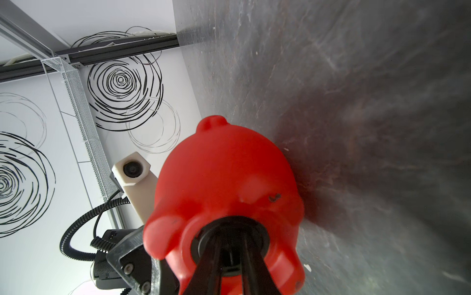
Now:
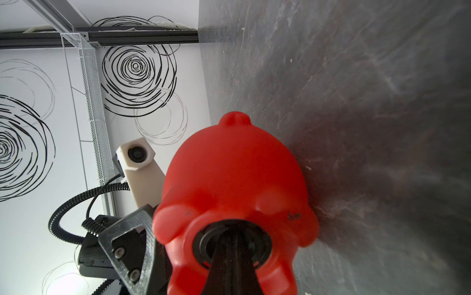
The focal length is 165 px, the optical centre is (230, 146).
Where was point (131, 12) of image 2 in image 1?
[107, 27]
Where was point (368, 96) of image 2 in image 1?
[317, 76]
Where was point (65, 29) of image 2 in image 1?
[45, 55]
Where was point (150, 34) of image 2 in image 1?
[130, 46]
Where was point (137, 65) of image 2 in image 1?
[122, 78]
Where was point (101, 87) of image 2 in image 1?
[90, 107]
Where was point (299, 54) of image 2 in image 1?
[261, 46]
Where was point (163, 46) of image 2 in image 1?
[145, 55]
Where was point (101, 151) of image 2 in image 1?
[100, 169]
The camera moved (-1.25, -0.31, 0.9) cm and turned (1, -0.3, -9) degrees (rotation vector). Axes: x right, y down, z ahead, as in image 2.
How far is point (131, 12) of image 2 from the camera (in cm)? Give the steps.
Same point in image 1: (107, 27)
Lens distortion: small, but non-square pixels can throw off triangulation
Depth by eye ~ 54.6 cm
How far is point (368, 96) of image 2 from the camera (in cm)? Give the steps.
Same point in image 1: (317, 76)
Lens distortion: small
Corrected for the turn = (317, 76) rotated by (-1, 0.3, 9) degrees = (327, 94)
Shift in x = 327 - 368 = -41 px
Pixels from centre = 327 - 230 = 97 px
Depth = (focal length * move right - pixels from centre * move ahead) / shift = (165 * (-1.25) - 97 * 0.9) / (-41) = (-206.25 - 87.3) / (-41) = -293.55 / (-41) = 7.2 cm
